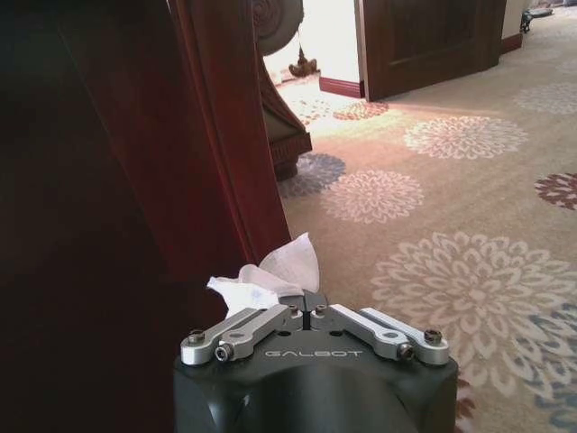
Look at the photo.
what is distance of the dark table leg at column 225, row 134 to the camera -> It's about 39 cm away.
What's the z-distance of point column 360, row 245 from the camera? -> About 93 cm.
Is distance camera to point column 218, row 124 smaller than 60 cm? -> yes
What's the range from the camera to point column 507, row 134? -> The camera is 129 cm from point column 507, row 134.
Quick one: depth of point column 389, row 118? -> Estimated at 166 cm.
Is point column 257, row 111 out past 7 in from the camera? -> yes
